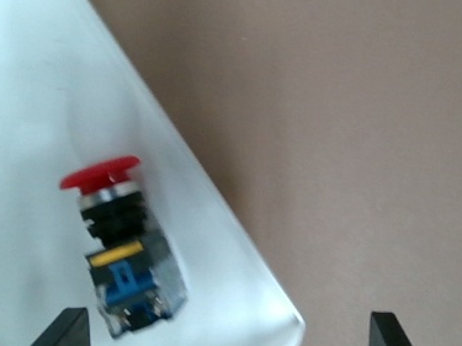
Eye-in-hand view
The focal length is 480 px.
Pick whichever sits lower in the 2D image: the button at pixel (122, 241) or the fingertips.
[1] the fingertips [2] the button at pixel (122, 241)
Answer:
1
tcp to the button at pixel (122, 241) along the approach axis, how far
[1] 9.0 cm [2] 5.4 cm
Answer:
2
